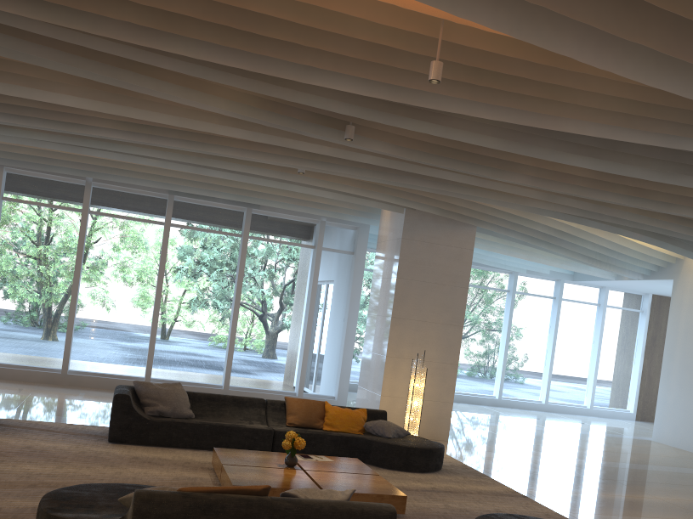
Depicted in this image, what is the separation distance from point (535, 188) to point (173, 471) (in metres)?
5.27

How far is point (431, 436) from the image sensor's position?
11.9 meters

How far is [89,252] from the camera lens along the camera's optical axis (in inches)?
518

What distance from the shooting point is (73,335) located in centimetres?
1303

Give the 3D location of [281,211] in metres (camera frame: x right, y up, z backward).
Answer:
(-1.18, 0.87, -13.88)

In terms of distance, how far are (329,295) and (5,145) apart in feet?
19.7

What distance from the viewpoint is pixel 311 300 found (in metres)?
14.0

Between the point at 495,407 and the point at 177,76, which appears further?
the point at 495,407

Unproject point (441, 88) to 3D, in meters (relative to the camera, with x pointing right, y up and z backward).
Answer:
(0.74, 1.31, -5.95)

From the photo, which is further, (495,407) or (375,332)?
(495,407)

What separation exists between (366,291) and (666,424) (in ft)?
24.3

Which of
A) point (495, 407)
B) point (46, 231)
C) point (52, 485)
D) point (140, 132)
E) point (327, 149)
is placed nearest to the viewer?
point (52, 485)

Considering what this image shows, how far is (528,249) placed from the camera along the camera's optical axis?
15873mm

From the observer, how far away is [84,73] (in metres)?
6.57

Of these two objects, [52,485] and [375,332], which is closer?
[52,485]

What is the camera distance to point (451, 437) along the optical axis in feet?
41.1

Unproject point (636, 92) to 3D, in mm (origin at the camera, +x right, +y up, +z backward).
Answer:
(2254, 1295, -5971)

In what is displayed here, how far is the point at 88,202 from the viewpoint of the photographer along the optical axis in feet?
42.6

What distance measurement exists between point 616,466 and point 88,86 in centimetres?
928

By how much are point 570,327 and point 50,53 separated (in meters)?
16.6

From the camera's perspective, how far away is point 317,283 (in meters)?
14.0

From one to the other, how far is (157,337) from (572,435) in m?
8.39

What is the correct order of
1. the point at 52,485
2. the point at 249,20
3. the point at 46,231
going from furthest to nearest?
the point at 46,231, the point at 52,485, the point at 249,20
